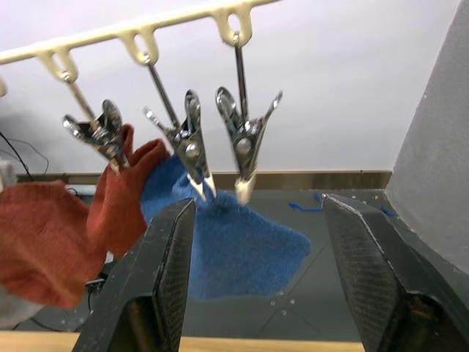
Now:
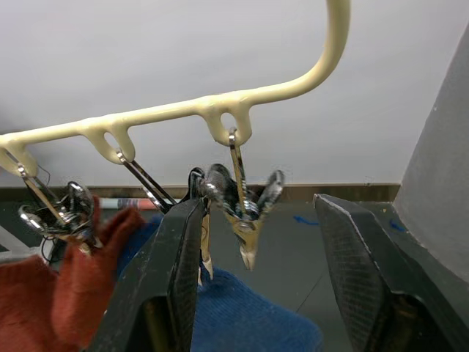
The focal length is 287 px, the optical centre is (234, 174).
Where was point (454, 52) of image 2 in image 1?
[444, 41]
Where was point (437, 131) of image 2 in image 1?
[427, 118]
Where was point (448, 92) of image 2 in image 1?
[437, 79]
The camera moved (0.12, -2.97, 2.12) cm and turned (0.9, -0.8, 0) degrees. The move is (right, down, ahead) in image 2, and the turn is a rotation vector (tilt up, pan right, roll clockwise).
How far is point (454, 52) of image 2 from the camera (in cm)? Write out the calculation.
Same point in image 1: (444, 41)
Lens distortion: small
With the camera's turn undone = (444, 41) rotated by (-0.9, 0.8, 0) degrees = (449, 45)
Parallax in y = 45 − 52 = -7 px, too small to triangulate
Depth ≈ 73.3 cm
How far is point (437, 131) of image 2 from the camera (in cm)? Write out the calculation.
Same point in image 1: (427, 118)
Lens distortion: small
With the camera's turn undone = (427, 118) rotated by (-0.9, 0.8, 0) degrees = (432, 122)
Parallax in y = 122 − 131 = -9 px, too small to triangulate
Depth ≈ 81.9 cm
